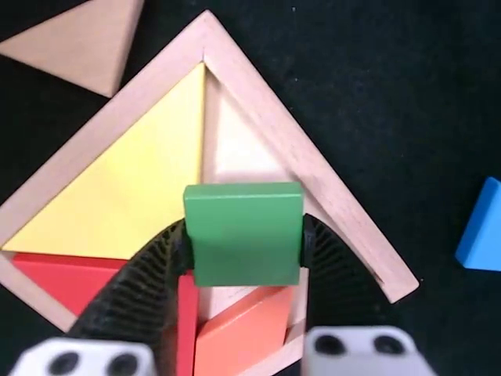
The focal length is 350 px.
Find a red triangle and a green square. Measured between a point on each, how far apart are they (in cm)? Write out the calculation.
Red triangle: pixel (55, 277), depth: about 13.3 cm
Green square: pixel (243, 207), depth: about 11.1 cm
Gap across the image: about 7.6 cm
Depth gap = 13.3 - 11.1 = 2.2 cm
Straight-line distance = sqrt(gap across the image^2 + depth gap^2) = sqrt(7.6^2 + 2.2^2) = 7.9 cm
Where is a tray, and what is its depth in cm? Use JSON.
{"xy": [317, 184], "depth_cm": 12.4}
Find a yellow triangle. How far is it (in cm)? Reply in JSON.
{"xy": [134, 189], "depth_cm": 12.3}
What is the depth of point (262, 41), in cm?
10.9
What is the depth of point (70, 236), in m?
0.129
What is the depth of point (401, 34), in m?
0.109
